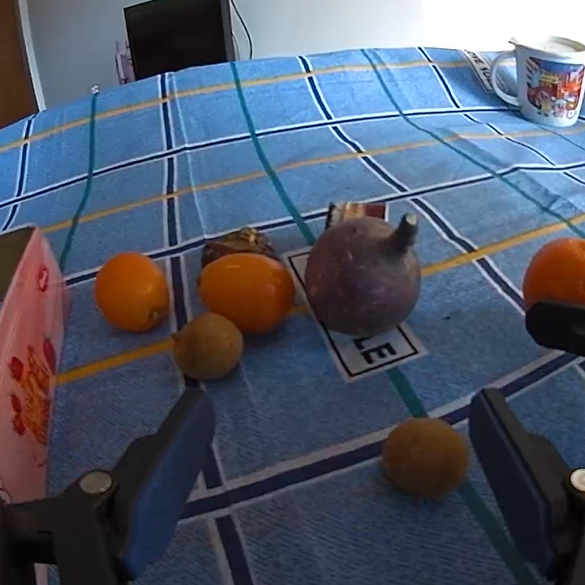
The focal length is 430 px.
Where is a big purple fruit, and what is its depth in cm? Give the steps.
Pixel: (363, 276)
Edges: (359, 217), (366, 336)
Size in the image = √((366 − 359)² + (336 − 217)²) = 119 px
Real size ≈ 4.7 cm
Distance from the camera = focal length × real size ÷ size in the image = 430 × 4.7 ÷ 119 = 17.0 cm
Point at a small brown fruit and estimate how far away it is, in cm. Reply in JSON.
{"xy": [425, 456], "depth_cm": 11.9}
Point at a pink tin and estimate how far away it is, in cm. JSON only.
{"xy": [22, 336], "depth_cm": 14.2}
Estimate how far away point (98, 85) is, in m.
2.451
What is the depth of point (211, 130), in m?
0.372
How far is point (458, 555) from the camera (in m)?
0.108
